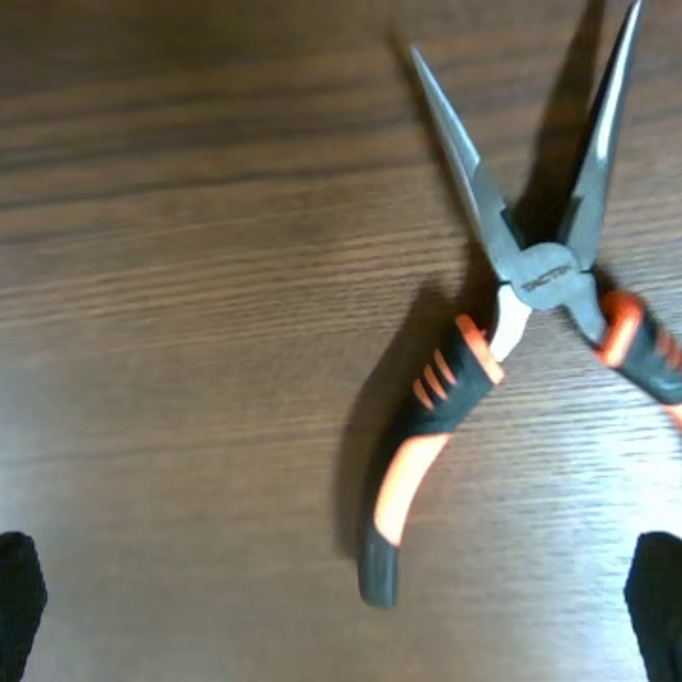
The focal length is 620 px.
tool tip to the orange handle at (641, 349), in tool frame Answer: right: 7.5 cm; up: 0.8 cm; forward: 6.1 cm
